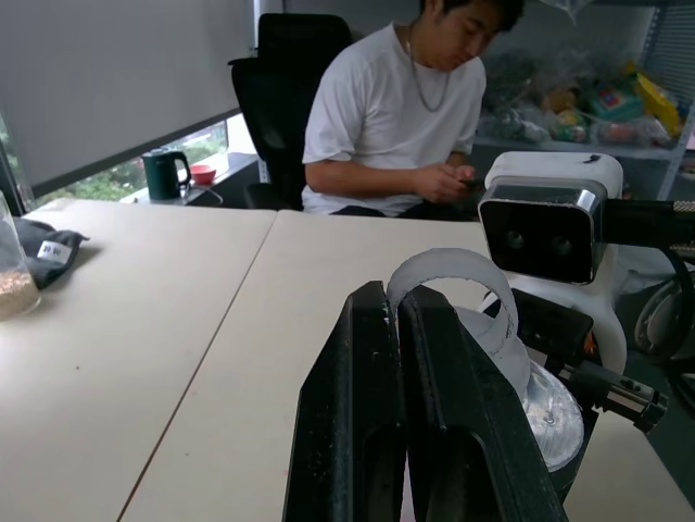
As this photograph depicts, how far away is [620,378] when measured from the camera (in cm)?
14.9

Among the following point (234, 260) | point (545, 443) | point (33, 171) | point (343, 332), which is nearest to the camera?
point (343, 332)

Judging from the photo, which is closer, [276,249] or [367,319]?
[367,319]

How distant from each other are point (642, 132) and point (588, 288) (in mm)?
1494

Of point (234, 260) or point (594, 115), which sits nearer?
point (234, 260)

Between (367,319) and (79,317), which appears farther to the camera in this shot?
(79,317)

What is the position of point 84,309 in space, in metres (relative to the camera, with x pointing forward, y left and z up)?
(0.445, 0.276, -0.048)

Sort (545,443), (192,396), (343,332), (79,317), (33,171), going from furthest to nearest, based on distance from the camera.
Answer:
(33,171), (79,317), (192,396), (545,443), (343,332)

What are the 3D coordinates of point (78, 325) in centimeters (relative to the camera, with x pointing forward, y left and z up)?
(42.1, 26.6, -6.2)

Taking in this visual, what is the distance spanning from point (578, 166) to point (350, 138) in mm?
864

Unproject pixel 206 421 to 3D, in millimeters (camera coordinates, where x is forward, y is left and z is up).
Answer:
(330, 109, -122)

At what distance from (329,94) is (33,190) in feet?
2.101

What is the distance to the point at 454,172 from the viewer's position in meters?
0.987

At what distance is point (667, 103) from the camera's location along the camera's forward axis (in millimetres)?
1321

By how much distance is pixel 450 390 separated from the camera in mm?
63

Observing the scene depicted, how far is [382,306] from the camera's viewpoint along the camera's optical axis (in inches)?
3.15

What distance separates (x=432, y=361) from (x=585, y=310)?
5.33 inches

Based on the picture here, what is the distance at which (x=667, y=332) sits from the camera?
246 mm

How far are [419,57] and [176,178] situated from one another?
0.899m

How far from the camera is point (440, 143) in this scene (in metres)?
1.028

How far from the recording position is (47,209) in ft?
2.113

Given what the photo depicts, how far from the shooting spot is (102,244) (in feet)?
1.856

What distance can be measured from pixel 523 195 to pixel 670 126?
157.2 centimetres
